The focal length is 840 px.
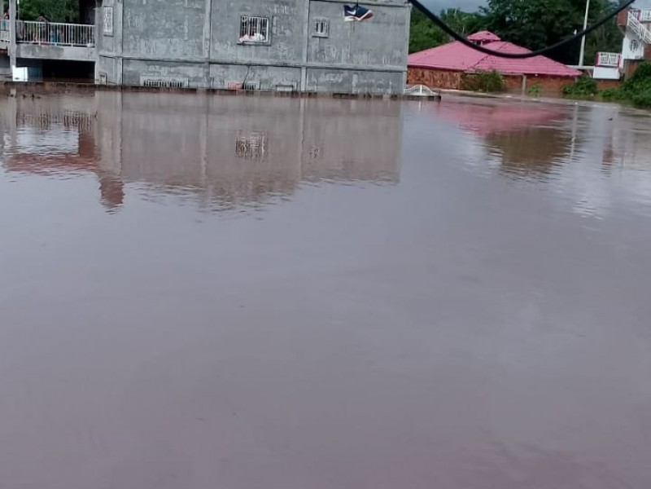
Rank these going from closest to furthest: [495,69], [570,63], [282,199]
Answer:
1. [282,199]
2. [495,69]
3. [570,63]

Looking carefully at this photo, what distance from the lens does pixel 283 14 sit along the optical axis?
28344 mm

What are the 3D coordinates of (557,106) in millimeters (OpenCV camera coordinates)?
(8762, -5202, 31578)

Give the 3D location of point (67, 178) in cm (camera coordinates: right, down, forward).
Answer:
(-311, -80, 1006)

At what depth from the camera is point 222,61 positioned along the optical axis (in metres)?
27.9

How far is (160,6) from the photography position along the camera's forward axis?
87.9ft

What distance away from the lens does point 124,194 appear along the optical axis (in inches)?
362

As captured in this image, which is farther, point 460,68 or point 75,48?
point 460,68

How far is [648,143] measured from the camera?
18.4 m

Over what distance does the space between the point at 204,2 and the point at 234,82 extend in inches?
110

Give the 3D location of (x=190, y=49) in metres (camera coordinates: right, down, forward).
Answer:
(-4.42, -6.39, 27.45)

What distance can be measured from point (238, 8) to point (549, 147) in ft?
48.1

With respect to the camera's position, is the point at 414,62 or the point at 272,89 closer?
the point at 272,89

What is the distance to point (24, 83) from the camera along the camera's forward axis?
24.1m

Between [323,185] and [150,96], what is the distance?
15.1m

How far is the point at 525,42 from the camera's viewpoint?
5056 centimetres

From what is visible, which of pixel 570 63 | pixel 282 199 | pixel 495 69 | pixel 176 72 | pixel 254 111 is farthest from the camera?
pixel 570 63

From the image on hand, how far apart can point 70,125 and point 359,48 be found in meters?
15.6

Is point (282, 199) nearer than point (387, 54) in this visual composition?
Yes

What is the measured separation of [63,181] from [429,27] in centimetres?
5032

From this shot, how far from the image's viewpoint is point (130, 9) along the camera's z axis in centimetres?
2659

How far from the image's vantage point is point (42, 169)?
417 inches

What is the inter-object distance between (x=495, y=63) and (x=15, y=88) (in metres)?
26.3
